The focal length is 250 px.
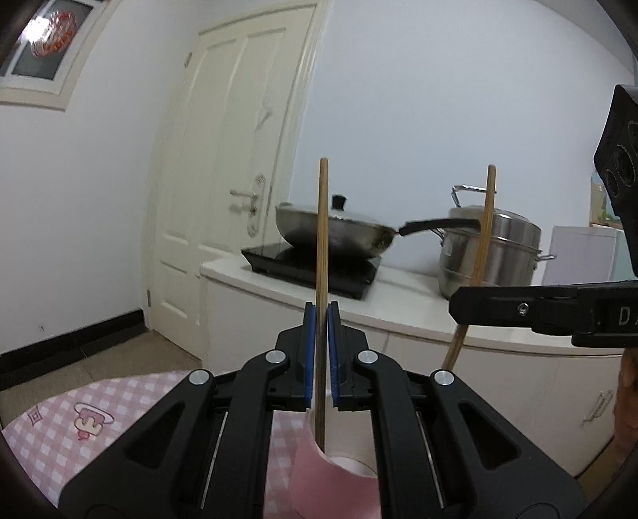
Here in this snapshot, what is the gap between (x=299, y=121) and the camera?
89.7cm

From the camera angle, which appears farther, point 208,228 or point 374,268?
point 208,228

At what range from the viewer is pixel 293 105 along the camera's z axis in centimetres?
89.5

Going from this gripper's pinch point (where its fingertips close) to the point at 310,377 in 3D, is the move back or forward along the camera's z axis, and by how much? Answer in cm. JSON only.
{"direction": "back", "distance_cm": 5.7}

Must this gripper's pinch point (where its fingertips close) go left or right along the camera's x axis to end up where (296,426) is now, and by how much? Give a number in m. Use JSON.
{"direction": "left", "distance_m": 0.026}

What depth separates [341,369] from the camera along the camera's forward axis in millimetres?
75

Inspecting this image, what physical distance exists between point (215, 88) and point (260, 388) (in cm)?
139.1

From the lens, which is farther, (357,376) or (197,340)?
(197,340)

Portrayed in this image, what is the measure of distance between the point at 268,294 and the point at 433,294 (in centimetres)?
40.3

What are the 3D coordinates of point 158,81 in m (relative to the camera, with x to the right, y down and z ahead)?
(-0.994, -1.007, 1.004)

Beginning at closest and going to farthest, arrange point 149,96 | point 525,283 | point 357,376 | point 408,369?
point 357,376 < point 408,369 < point 525,283 < point 149,96

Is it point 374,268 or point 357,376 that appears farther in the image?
point 374,268

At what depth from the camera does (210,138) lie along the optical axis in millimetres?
1034

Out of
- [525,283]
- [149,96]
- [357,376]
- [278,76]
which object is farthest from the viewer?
[149,96]

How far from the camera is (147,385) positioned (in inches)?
7.80

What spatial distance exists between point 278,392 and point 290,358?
0.016 metres

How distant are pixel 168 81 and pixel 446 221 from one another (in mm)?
1684

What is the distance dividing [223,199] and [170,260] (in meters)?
0.510

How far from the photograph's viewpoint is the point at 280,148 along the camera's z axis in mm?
925

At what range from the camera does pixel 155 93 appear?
102.6 cm

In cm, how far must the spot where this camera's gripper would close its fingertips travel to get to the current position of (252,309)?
35.6

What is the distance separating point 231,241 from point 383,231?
28.80 inches

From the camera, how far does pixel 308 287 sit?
484 mm

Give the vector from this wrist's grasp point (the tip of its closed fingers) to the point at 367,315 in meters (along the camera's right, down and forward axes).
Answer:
(0.077, 0.079, 0.263)

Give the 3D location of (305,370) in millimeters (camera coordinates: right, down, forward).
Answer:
(-5, 41, 75)

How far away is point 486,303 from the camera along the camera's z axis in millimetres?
89

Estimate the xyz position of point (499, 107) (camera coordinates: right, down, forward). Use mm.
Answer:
(697, -542, 665)
